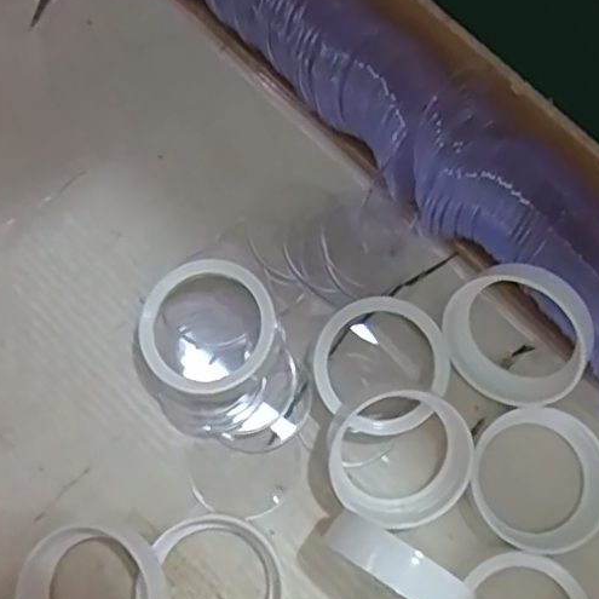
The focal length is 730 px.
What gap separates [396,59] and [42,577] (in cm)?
23.5

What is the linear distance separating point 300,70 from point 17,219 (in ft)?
0.43

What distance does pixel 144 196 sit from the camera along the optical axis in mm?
309

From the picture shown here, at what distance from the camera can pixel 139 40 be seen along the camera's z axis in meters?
0.33

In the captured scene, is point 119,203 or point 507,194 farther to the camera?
point 119,203

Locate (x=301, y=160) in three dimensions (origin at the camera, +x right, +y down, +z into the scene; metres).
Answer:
(0.001, -0.060, 0.315)

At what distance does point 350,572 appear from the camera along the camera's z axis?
0.28 metres

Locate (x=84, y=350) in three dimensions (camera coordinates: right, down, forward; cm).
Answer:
(-8.7, 2.1, 29.3)

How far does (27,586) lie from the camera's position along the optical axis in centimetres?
26.4

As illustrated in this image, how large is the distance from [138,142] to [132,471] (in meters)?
0.14

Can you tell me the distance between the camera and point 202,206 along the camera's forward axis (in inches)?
12.16

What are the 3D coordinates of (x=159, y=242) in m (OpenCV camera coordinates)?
(-0.059, -0.024, 0.303)

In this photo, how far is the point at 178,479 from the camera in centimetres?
28.8

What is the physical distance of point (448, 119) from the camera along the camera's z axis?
271 millimetres

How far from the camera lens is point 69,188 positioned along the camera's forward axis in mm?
306

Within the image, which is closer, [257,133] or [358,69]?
[358,69]

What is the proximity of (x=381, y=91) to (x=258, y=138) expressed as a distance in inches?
2.45

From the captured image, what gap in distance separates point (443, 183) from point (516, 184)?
2.6 centimetres

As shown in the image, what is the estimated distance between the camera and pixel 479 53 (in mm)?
280

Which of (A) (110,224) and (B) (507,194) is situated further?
(A) (110,224)

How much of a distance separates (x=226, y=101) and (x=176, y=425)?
0.14 metres
